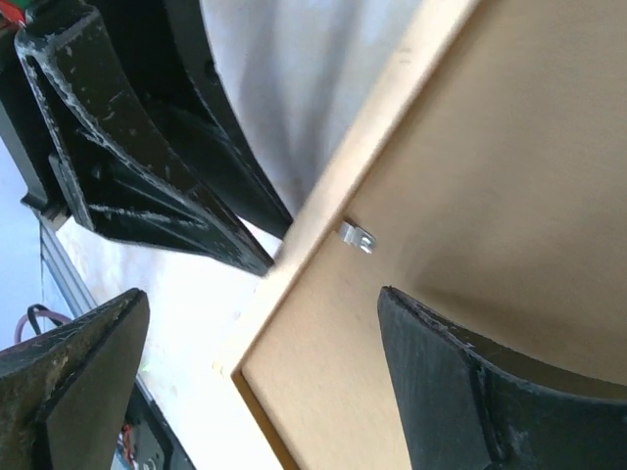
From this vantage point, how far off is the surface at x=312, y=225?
6.8 inches

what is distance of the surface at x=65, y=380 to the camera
3.3 inches

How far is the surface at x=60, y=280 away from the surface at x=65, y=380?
21.7 inches

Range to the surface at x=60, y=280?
21.6 inches

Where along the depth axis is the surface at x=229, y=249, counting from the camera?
7.0 inches

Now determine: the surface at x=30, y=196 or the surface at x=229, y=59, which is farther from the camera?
the surface at x=229, y=59

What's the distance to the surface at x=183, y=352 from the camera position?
12.5 inches

